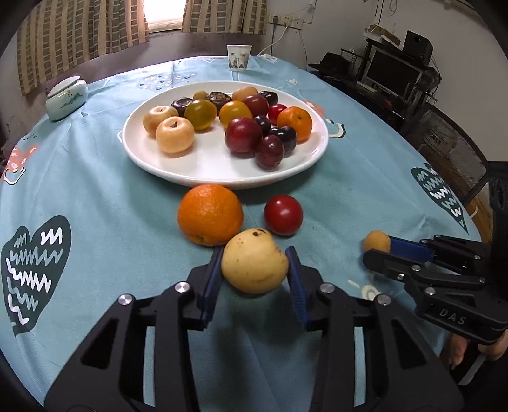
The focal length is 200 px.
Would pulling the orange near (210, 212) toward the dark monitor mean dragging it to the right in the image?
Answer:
yes
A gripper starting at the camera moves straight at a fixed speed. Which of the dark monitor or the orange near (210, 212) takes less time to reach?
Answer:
the orange
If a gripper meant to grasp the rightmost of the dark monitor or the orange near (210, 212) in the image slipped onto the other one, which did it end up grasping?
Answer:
the orange
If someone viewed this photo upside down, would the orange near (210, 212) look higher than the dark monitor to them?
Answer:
yes
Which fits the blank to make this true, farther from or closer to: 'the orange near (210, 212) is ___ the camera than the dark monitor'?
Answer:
closer to
